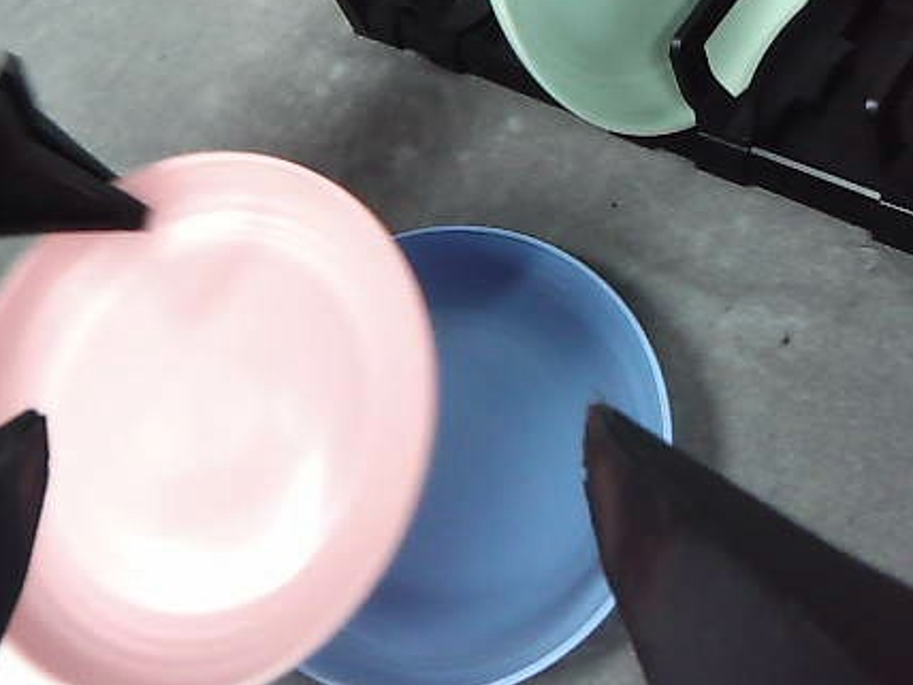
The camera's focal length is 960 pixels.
Measured at the fingertips, my distance to the pink plate at 225,361 is 25 centimeters.
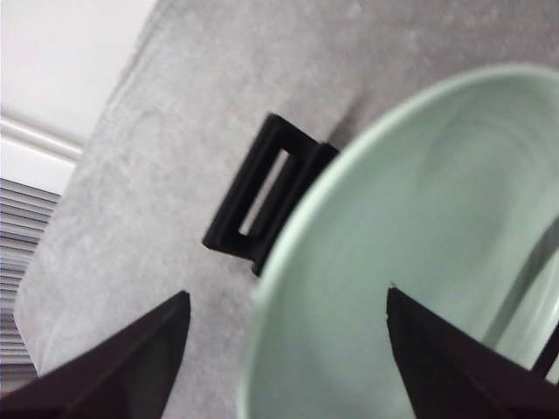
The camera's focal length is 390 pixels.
Measured at the fingertips, my distance to the pale green plate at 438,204 is 7 centimeters.
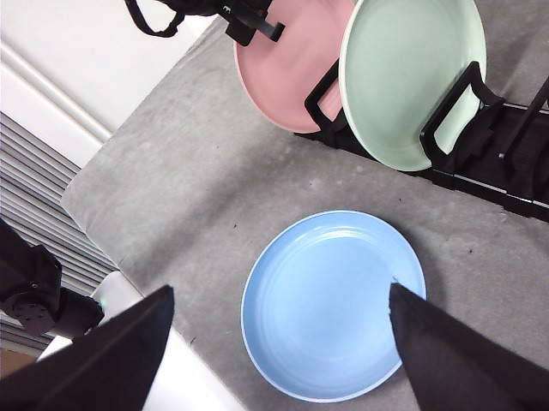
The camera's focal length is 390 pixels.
Measured at the fingertips, my distance to the pale green plate at 407,49 is 36 centimeters.
